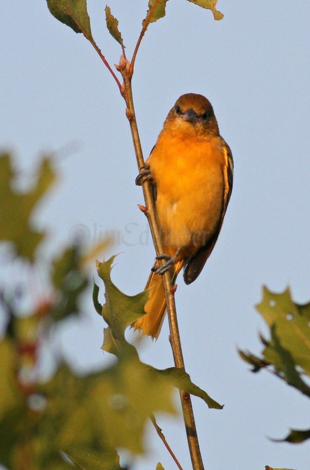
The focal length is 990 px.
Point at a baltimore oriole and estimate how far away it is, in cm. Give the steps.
Position in the image: (185, 197)
Opposite edges: (157, 336), (201, 96)
Size in pixels = √((201 − 157)² + (336 − 96)²) = 244 px
Physical size ≈ 16.3 cm
Depth = focal length × physical size / size in pixels = 990 × 16.3 / 244 = 66.1 cm
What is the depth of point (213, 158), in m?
0.664
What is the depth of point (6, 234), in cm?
31.6
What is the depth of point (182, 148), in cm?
65.3
